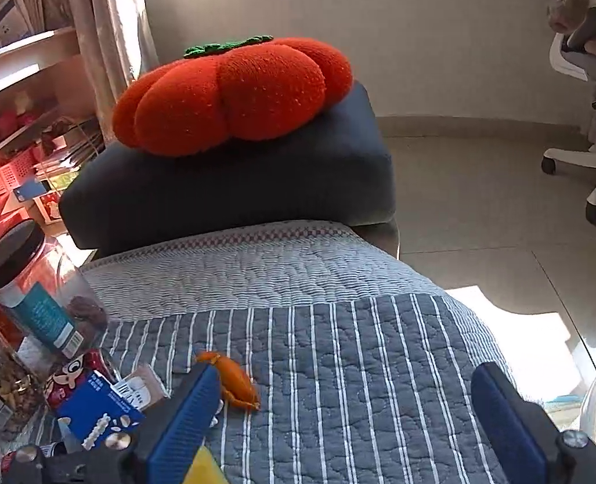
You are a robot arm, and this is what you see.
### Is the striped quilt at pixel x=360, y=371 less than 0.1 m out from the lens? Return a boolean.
False

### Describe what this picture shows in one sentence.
A gripper reaches over a striped quilted cover with jars and packets on the left, while a plush pumpkin-shaped cushion rests on a dark padded block behind.

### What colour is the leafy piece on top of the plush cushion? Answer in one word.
Green

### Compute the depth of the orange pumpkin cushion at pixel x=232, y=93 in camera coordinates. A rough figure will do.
0.38 m.

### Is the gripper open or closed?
It is open

